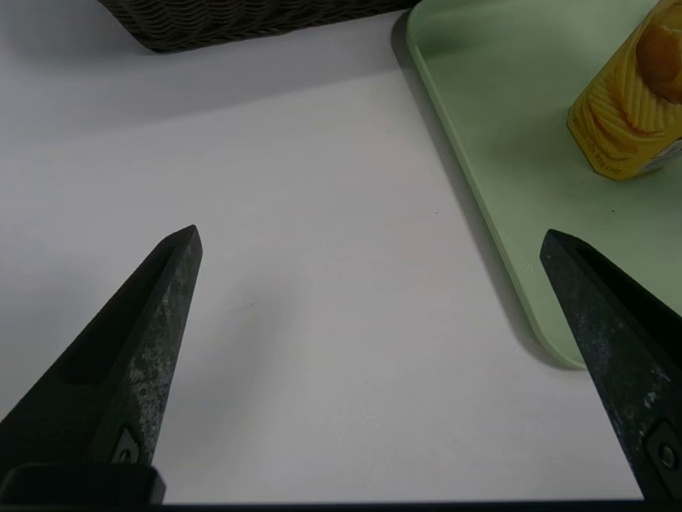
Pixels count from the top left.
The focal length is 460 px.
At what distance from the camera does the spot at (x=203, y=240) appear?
Approximately 0.262 m.
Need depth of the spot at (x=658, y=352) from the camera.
Approximately 0.083 m.
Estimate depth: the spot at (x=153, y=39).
Approximately 0.285 m.
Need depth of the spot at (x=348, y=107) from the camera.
Approximately 0.301 m.
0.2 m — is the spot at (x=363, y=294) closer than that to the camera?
No.
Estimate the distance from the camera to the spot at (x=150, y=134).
Approximately 0.282 m.
